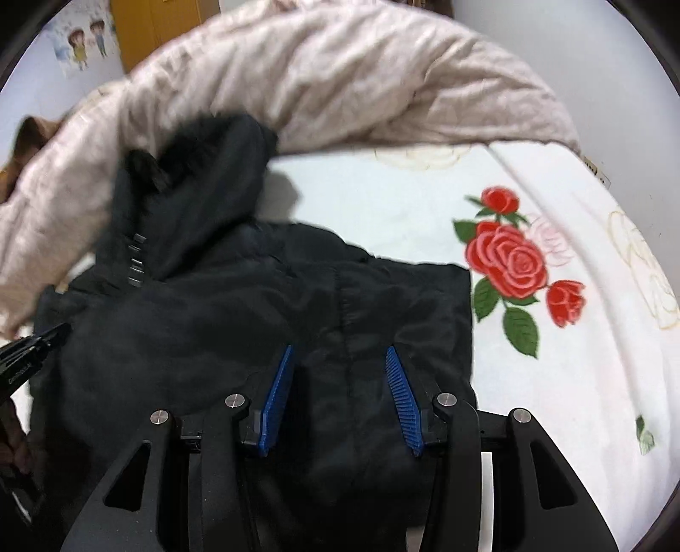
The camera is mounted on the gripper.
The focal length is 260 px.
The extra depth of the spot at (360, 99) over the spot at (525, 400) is 15.0 cm.
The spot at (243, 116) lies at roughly 22.3 cm from the camera.
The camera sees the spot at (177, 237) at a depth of 21.0 cm.
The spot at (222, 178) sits 21.1 cm from the camera.
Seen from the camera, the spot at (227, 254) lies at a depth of 20.4 cm.
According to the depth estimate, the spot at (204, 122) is 28.7 cm from the camera.
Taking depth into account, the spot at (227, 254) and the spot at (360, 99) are 27.4 cm apart.
